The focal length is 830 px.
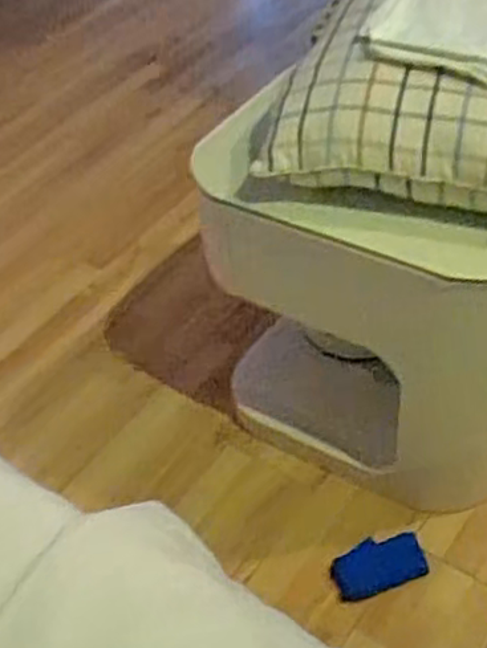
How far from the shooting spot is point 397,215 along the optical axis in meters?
1.098

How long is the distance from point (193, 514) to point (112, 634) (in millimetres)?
671

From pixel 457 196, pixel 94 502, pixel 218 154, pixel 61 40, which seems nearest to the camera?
pixel 457 196

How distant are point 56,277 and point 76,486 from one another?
0.680 metres

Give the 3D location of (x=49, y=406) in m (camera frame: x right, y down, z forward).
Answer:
(-0.360, 0.158, 1.577)

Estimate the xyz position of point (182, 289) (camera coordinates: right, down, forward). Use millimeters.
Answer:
(-130, -69, 1842)

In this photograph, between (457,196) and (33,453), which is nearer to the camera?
(457,196)

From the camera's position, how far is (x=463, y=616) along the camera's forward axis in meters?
1.261

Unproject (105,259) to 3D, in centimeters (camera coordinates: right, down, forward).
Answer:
(-29.6, -13.3, 187.2)

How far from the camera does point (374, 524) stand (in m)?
1.370

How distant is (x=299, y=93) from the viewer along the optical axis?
1.118 metres

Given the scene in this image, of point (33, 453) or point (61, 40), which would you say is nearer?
point (33, 453)

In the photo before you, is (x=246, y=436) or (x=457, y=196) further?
(x=246, y=436)

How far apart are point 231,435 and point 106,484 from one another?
246 millimetres

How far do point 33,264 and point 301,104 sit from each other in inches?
39.71

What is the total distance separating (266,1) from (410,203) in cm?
173.6

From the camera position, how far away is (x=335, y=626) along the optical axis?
126.5cm

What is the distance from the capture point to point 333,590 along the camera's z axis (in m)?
1.301

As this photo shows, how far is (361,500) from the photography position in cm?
142.4

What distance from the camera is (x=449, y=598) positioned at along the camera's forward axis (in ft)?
4.203

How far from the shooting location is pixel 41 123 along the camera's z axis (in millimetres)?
2281

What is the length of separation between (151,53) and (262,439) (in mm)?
1298

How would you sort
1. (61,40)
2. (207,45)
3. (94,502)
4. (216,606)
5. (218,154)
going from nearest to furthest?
(216,606), (218,154), (94,502), (61,40), (207,45)
